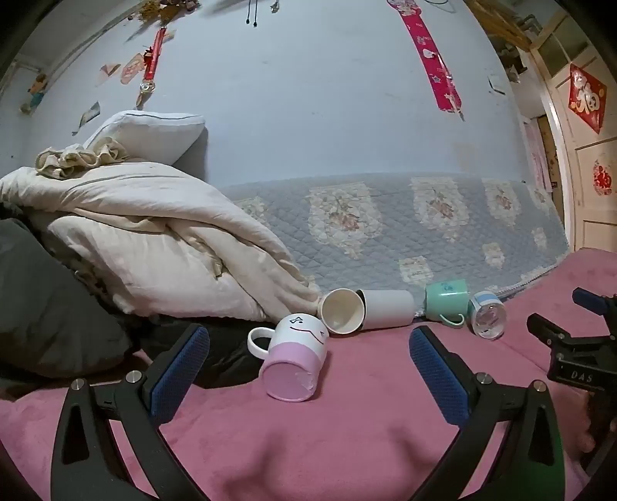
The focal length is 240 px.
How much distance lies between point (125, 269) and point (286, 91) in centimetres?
72.5

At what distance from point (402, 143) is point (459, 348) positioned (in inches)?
24.99

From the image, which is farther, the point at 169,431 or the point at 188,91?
the point at 188,91

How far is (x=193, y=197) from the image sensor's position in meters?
0.331

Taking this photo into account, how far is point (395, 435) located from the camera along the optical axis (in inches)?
6.44

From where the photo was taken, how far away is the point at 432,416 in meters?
0.178

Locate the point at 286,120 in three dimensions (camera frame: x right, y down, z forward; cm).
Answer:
(-6.3, -43.7, 66.4)

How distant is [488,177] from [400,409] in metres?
0.890

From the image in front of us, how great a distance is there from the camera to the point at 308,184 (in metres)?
0.617

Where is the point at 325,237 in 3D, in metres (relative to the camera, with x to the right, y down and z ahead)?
(0.048, -0.053, 0.595)

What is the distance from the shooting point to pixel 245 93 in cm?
64.9

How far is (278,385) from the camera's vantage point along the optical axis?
23.2 cm

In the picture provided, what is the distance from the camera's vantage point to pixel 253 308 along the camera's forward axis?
0.337 metres

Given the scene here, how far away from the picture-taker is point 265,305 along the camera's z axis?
13.79 inches

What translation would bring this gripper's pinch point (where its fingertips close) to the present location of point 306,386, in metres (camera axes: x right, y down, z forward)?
(0.000, 0.103, 0.098)

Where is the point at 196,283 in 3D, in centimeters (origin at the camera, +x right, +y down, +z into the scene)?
(-13.6, 3.2, 26.9)

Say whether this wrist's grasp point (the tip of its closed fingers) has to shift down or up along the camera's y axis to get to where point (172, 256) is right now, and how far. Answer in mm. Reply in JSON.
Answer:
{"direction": "up", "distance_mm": 37}

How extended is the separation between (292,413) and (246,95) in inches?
33.88

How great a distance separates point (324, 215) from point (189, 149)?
518 mm

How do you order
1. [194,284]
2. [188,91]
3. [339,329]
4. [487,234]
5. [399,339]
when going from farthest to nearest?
[188,91] → [487,234] → [339,329] → [399,339] → [194,284]

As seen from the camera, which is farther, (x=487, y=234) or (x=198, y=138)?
(x=198, y=138)

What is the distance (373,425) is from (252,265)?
0.267 m

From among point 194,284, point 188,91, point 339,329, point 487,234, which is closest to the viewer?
point 194,284

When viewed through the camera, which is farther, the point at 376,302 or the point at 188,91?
the point at 188,91

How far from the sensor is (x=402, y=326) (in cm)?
43.0

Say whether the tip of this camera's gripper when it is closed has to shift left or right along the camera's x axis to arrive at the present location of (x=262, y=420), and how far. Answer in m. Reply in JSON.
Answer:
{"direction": "left", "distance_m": 0.046}

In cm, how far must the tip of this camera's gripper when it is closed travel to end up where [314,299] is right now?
30.2
